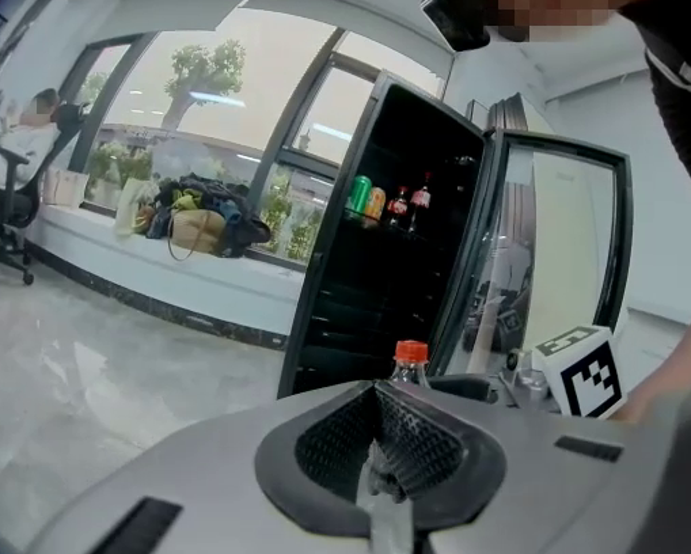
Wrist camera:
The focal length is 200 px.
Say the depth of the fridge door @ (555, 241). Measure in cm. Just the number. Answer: 36
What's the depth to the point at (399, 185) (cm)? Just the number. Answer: 60
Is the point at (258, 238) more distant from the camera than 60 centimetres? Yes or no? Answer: yes
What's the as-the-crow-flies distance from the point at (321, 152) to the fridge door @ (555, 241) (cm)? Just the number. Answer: 125
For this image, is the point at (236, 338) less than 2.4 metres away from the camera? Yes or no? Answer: yes
